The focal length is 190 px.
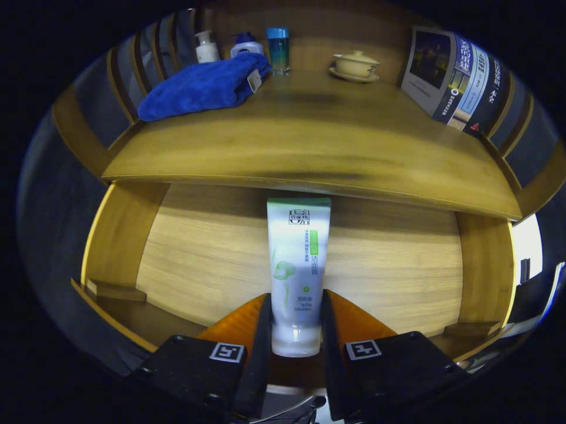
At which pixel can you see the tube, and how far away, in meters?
[298, 265], 0.117 meters

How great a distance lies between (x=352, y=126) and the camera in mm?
172

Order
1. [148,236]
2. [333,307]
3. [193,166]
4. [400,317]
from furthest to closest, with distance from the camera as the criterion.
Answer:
[148,236] → [400,317] → [193,166] → [333,307]

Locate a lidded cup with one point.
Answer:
(355,63)

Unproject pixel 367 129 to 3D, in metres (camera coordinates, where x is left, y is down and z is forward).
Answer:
(-0.086, -0.100, 0.170)

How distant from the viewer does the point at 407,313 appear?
18.7cm

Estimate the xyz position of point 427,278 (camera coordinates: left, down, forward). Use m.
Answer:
(-0.206, 0.109, 0.204)

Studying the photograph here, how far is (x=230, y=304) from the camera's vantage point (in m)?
0.215

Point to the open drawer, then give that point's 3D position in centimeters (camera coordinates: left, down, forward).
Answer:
[197, 254], at (12.3, 6.7, 25.1)

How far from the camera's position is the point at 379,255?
228mm

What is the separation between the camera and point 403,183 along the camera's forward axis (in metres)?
0.133

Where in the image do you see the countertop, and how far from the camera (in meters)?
[326,142], 0.161 meters

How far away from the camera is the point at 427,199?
4.97 inches

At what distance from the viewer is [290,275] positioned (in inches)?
4.57

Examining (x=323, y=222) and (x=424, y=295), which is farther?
(x=424, y=295)

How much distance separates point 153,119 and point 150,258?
245mm

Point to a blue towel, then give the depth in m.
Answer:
(203, 86), 0.167 m

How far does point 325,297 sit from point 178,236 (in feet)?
0.797

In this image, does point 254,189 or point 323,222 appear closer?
point 323,222

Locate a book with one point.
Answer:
(453,77)

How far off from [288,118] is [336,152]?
7.8cm

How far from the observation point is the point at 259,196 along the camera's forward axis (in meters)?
0.287

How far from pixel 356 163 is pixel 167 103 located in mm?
250
